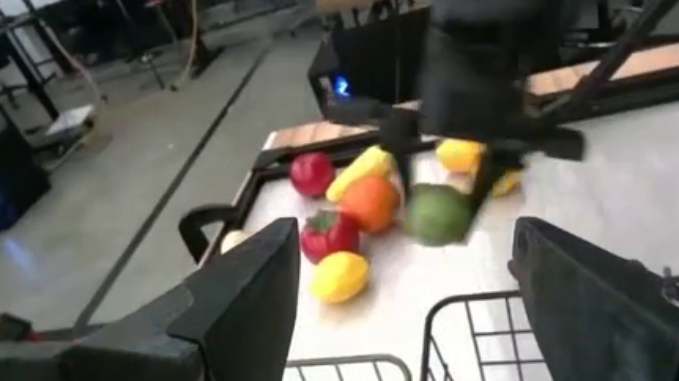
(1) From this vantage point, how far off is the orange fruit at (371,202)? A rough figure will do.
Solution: approx. 64 centimeters
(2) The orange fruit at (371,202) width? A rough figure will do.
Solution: approx. 7 centimeters
